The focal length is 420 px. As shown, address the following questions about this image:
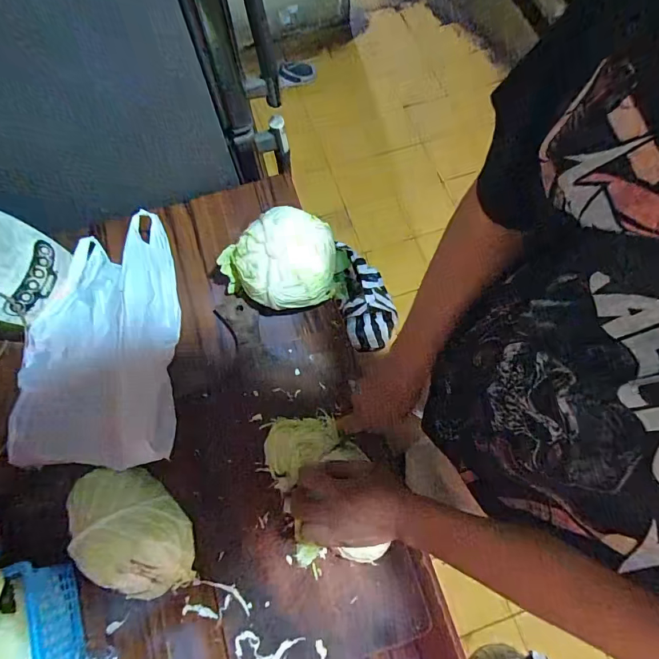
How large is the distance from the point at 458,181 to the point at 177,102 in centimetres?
121.6

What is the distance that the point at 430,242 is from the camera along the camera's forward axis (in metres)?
1.535

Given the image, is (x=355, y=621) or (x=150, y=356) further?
(x=150, y=356)

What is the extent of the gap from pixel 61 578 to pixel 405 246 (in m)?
1.316

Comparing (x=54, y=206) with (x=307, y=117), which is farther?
(x=307, y=117)

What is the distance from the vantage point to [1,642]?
0.429 metres

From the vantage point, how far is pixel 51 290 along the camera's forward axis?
598mm

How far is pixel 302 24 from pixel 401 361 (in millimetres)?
1815

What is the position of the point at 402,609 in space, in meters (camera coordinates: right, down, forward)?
(0.089, 0.340, 0.504)

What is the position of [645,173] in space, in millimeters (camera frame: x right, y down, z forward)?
(151, -75, 199)

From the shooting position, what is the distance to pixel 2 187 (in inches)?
24.32

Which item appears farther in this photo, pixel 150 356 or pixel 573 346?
pixel 150 356

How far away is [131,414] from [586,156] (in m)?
0.563

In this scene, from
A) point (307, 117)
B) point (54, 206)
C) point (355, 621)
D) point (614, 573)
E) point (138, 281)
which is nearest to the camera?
point (614, 573)

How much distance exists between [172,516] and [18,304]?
35.7 centimetres

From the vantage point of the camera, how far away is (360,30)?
1.823 meters

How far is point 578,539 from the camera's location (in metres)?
0.326

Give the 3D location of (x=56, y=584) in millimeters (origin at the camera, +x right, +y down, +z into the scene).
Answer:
(-323, 302, 493)

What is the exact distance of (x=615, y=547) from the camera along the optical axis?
284 millimetres

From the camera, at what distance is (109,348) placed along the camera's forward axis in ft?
1.861

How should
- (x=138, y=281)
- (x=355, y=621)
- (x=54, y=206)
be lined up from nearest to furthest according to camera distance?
(x=355, y=621) < (x=138, y=281) < (x=54, y=206)

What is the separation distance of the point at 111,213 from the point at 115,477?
1.431 feet

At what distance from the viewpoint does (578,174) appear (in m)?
0.237
